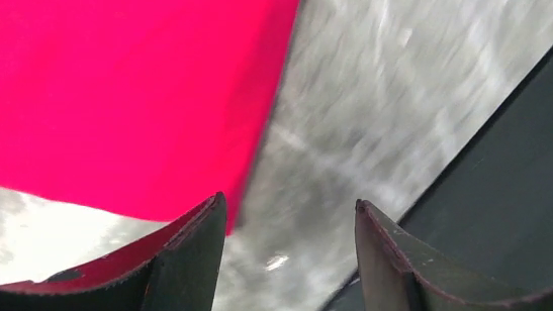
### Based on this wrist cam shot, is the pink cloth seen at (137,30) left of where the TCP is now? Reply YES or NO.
YES.

